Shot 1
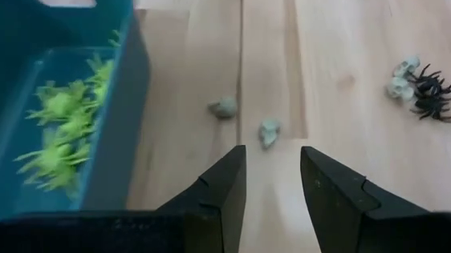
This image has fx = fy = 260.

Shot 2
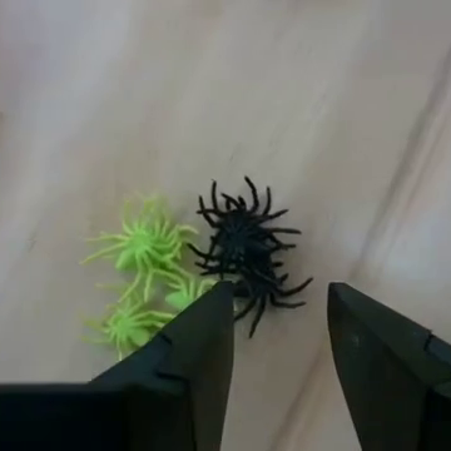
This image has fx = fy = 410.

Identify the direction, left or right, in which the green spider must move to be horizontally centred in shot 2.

right

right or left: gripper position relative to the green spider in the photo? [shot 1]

right

